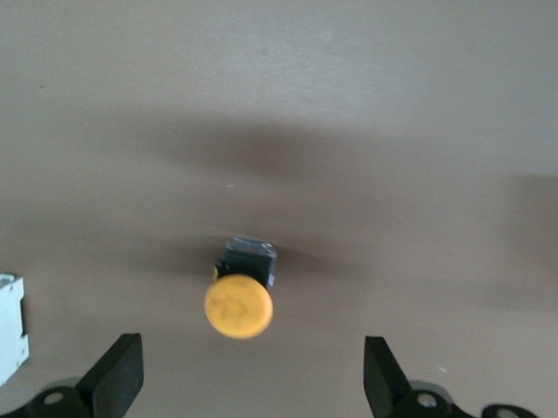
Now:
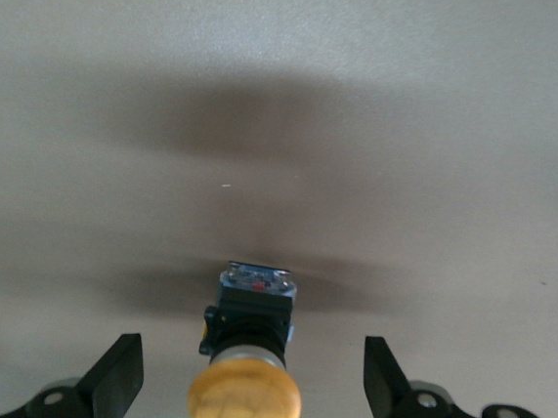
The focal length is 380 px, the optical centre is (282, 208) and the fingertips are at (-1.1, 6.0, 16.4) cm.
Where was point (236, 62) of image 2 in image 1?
[237, 108]
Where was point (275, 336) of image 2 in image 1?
[260, 276]
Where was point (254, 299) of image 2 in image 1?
[248, 256]
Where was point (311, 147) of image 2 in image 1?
[290, 164]
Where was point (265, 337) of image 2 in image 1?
[253, 274]
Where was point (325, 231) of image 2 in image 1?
[298, 217]
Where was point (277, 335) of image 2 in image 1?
[261, 276]
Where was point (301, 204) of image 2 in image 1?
[281, 199]
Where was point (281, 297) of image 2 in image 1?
[266, 257]
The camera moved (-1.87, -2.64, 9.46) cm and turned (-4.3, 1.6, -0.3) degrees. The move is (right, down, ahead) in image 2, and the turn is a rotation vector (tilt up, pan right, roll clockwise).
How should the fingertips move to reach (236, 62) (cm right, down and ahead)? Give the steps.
Same point in image 1: (237, 108)
Lens distortion: small, but the point shifts too little to triangulate reliably
Depth by eye ≈ 16.1 cm
Right of the camera = (x - centre x) * depth / focal length = (236 - 282) * 16.1 / 380 = -1.9 cm
Down from the camera = (y - centre y) * depth / focal length = (62 - 208) * 16.1 / 380 = -6.2 cm
From the fingertips = (right, down, depth) - fingertips = (-1.9, -6.2, 16.1) - (-1.1, 6.0, 16.4) = (-0.8, -12.2, -0.3) cm
Between the fingers? no
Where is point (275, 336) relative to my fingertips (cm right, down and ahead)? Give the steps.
Same point in image 1: (260, 276)
Lens distortion: small
Corrected for the turn = (260, 276) rotated by (4.3, -1.6, 0.3) degrees = (249, 247)
Parallax in y = 247 - 336 = -89 px
Pixels from centre = 247 - 208 = 39 px
Depth = (focal length * move down - pixels from centre * move ahead) / parallax = (380 * (-2.64) - 39 * 9.46) / (-89) = (-1003.2 - 368.94) / (-89) = -1372.14 / (-89) = 15.4 cm
Right of the camera = (x - centre x) * depth / focal length = (275 - 282) * 15.4 / 380 = -0.3 cm
Down from the camera = (y - centre y) * depth / focal length = (336 - 208) * 15.4 / 380 = 5.2 cm
From the fingertips = (right, down, depth) - fingertips = (-0.3, 5.2, 15.4) - (-1.1, 6.0, 16.4) = (0.8, -0.8, -1.0) cm
Between the fingers? yes
